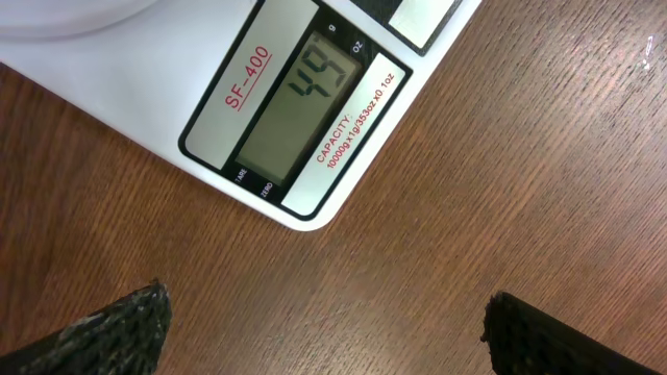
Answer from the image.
I need the width of the display. Tell me briefly. Answer: 1.9 cm wide.
What's the overall length of the display? Tell me briefly. Answer: Roughly 5.1 cm at its longest.
Tell me the distance between the camera and the scale. Answer in a sentence. Answer: The scale sits about 11.5 cm away.
In this picture, how far from the camera is the display? Answer in a sentence. Answer: That's 11.6 cm.
